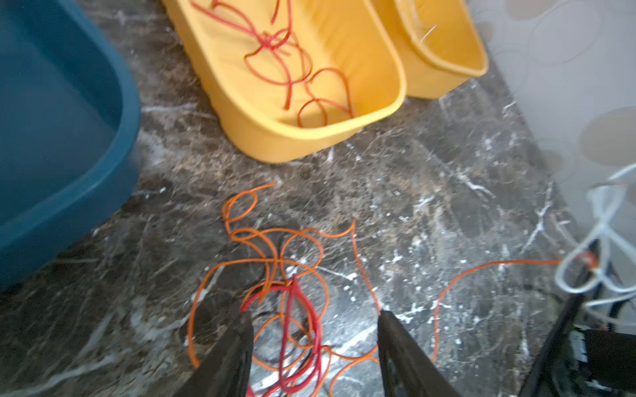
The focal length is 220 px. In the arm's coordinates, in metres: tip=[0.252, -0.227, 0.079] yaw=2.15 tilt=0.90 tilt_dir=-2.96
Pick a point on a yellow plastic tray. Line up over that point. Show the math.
Yellow plastic tray: at (339, 29)
Where the gripper would land: (267, 309)
Error right in the picture ≈ 0.049 m
Error up in the picture ≈ 0.245 m
Picture right, in the arm's axes = (cos(yaw), sin(yaw)) = (cos(2.15), sin(2.15)) = (-0.547, 0.837)
Picture up, in the arm's axes = (-sin(yaw), cos(yaw)) = (-0.837, -0.547)
Move = error right × picture right + error up × picture up = 0.049 × (-0.547, 0.837) + 0.245 × (-0.837, -0.547) = (-0.232, -0.093) m
New position = tip + move = (0.252, -0.227) + (-0.232, -0.093) = (0.020, -0.320) m
Distance to move = √((-0.232)² + (-0.093)²) = 0.250 m
Lined up to begin with (within 0.02 m)? 0.250 ≥ 0.02, so no
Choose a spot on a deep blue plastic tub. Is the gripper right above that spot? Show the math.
Deep blue plastic tub: at (69, 98)
Where the gripper would land: (267, 309)
Error right in the picture ≈ -0.131 m
Error up in the picture ≈ 0.116 m
Picture right, in the arm's axes = (cos(yaw), sin(yaw)) = (cos(2.15), sin(2.15)) = (-0.547, 0.837)
Picture up, in the arm's axes = (-sin(yaw), cos(yaw)) = (-0.837, -0.547)
Move = error right × picture right + error up × picture up = -0.131 × (-0.547, 0.837) + 0.116 × (-0.837, -0.547) = (-0.025, -0.173) m
New position = tip + move = (0.252, -0.227) + (-0.025, -0.173) = (0.227, -0.400) m
Distance to move = √((-0.025)² + (-0.173)²) = 0.175 m
Lined up (within 0.02 m)? 0.175 ≥ 0.02, so no
